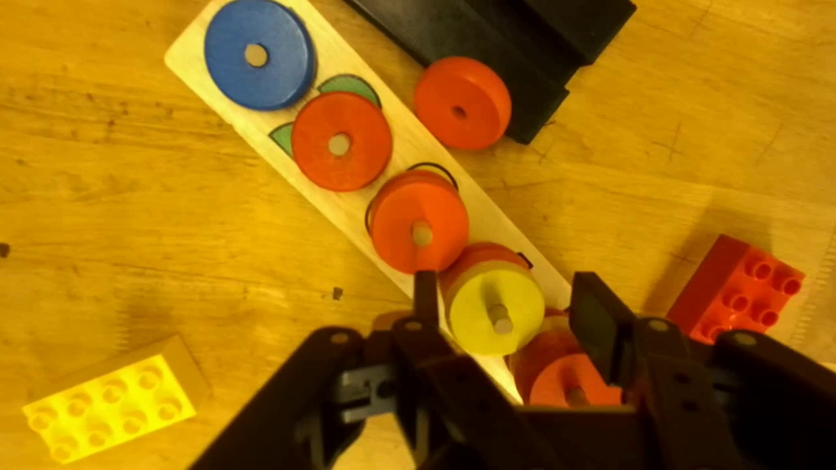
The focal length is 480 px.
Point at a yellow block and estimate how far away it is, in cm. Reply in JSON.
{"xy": [144, 390], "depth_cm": 19.8}
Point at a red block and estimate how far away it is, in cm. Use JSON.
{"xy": [739, 291], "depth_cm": 20.4}
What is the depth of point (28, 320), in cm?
20.9
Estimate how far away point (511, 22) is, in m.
0.18
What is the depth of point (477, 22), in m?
0.17
